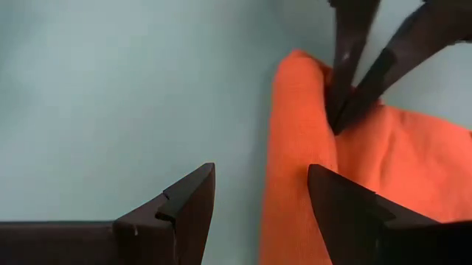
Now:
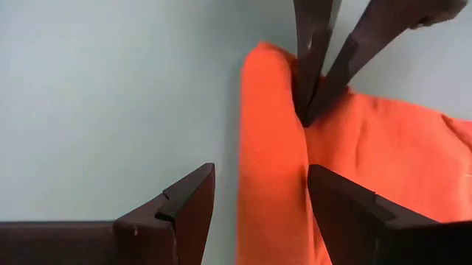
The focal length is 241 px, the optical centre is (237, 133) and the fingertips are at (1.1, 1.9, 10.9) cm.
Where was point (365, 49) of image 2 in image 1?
[402, 63]
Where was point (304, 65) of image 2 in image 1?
[338, 74]
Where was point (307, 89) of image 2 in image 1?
[339, 96]
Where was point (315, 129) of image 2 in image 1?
[344, 137]
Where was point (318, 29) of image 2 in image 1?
[358, 40]
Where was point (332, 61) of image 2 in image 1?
[364, 72]
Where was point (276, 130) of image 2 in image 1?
[307, 137]
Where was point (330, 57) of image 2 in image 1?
[362, 69]
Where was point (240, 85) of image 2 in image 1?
[272, 92]
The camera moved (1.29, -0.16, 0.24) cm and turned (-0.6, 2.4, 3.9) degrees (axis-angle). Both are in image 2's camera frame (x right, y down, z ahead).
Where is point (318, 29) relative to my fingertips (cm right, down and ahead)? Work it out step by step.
In image 1: (358, 40)
Lens distortion: small
With the camera's turn undone = (358, 40) rotated by (0.6, -2.4, -3.9) degrees = (340, 31)
Parallax in x = 340 - 318 = 22 px
Pixels from centre = 340 - 237 = 103 px
Depth = (focal length × move right - pixels from centre × move ahead) / parallax = (241 × 1.29 - 103 × 0.24) / 22 = (310.89 - 24.72) / 22 = 286.17 / 22 = 13.0 cm
Right of the camera = (x - centre x) × depth / focal length = (318 - 237) × 13.0 / 241 = 4.4 cm
Down from the camera = (y - centre y) × depth / focal length = (29 - 133) × 13.0 / 241 = -5.6 cm
From the fingertips = (right, down, depth) - fingertips = (4.4, -5.6, 13.0) - (1.1, 1.9, 10.9) = (3.3, -7.5, 2.1) cm
Would the fingertips close on that exact spot? no
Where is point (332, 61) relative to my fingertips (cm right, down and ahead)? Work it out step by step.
In image 1: (364, 72)
Lens distortion: small, but the shift is too small to rely on once the turn is undone
Estimated depth ≈ 15.3 cm
Right of the camera = (x - centre x) × depth / focal length = (332 - 237) × 15.3 / 241 = 6.0 cm
Down from the camera = (y - centre y) × depth / focal length = (61 - 133) × 15.3 / 241 = -4.6 cm
From the fingertips = (right, down, depth) - fingertips = (6.0, -4.6, 15.3) - (1.1, 1.9, 10.9) = (4.9, -6.5, 4.4) cm
Would the fingertips close on that exact spot? no
